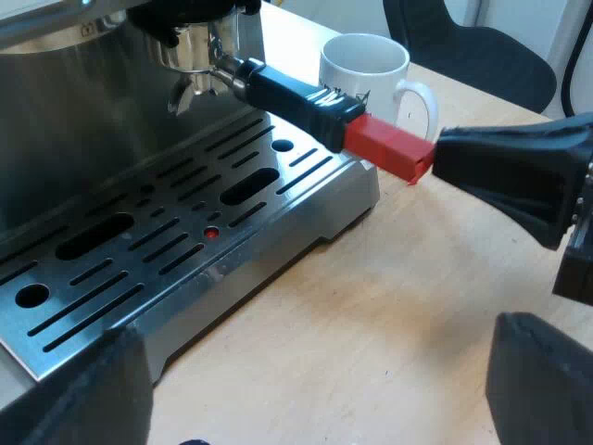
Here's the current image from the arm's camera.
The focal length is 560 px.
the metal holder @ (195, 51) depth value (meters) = 0.334
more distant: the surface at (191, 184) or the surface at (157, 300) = surface at (191, 184)
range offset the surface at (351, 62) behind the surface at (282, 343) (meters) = 0.156
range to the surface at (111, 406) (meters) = 0.099
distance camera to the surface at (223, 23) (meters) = 0.337
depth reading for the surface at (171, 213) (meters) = 0.398
